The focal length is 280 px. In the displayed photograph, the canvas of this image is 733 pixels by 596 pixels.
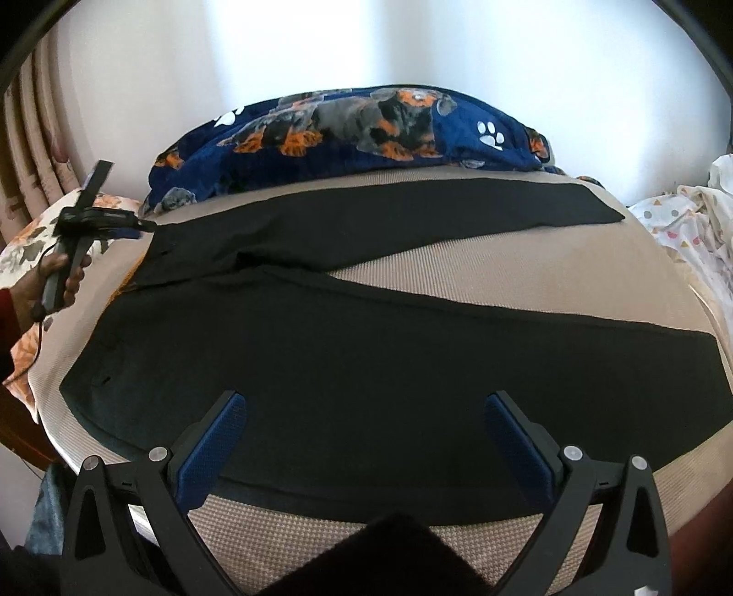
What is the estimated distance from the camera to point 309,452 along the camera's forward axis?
0.17 meters

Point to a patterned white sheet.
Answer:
(687, 224)

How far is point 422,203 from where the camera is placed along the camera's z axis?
35.7 centimetres

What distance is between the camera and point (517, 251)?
11.92 inches

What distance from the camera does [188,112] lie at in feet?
1.56

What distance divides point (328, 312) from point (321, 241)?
0.10 meters

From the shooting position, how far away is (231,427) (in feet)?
0.30

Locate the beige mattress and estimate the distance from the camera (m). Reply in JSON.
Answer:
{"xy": [504, 261], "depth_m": 0.293}

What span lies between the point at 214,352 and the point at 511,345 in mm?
255

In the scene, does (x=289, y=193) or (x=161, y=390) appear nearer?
(x=161, y=390)

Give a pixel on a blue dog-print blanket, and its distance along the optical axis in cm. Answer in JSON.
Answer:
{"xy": [367, 133], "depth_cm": 39.6}

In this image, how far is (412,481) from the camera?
15.0 centimetres

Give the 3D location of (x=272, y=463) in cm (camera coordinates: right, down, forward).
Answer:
(-6.0, 10.3, 16.0)

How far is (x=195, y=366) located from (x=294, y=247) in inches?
6.47

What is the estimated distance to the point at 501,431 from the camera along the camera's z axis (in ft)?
0.29

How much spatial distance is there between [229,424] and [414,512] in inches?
4.85

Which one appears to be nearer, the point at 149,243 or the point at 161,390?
the point at 161,390

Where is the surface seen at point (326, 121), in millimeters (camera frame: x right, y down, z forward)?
(-61, -317, 396)

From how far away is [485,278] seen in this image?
27.4 centimetres

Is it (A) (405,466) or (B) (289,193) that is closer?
(A) (405,466)
